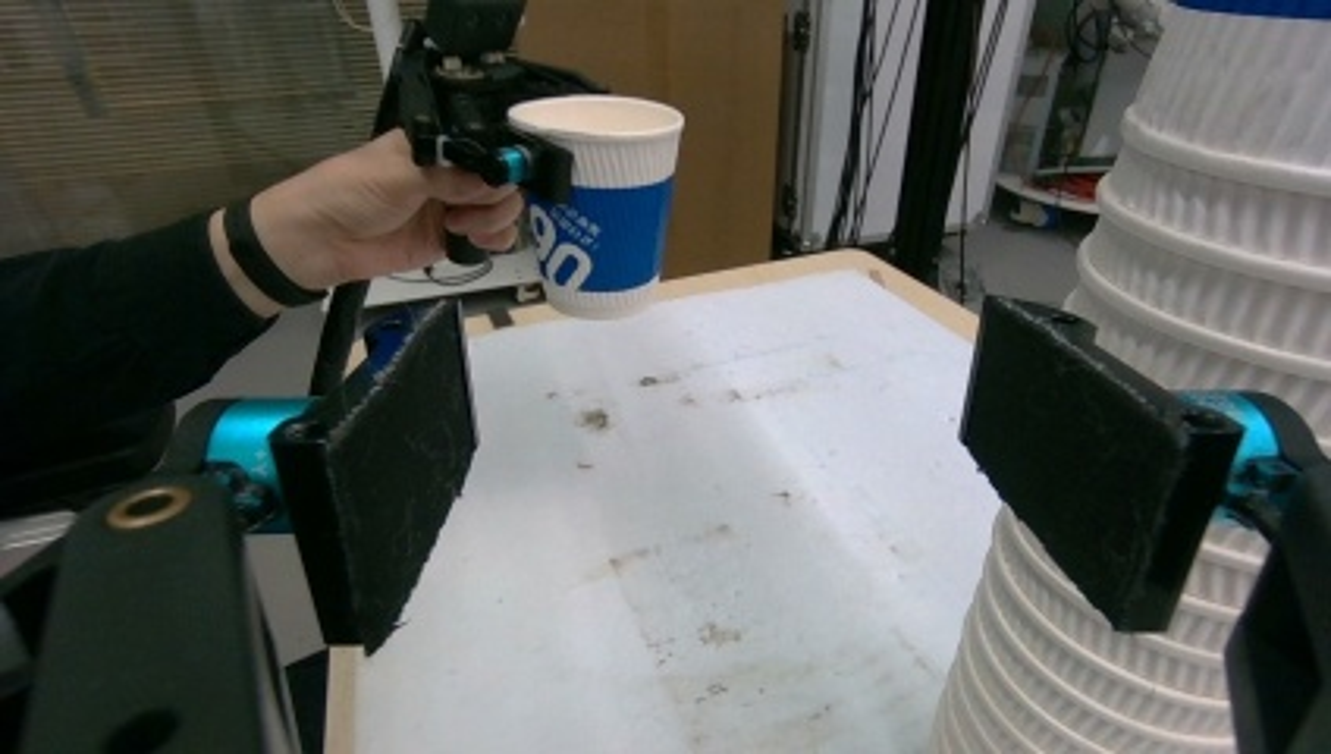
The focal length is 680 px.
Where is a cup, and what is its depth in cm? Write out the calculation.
Pixel: (598, 234)
Edge pixels: (596, 95), (596, 318)
Size in pixels = 318 - 95 = 223 px
True size ≈ 10.7 cm
Distance = focal length × true size / size in pixels = 680 × 10.7 / 223 = 32.6 cm
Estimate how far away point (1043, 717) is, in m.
0.183
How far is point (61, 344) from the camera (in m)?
0.342
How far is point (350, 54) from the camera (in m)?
2.179
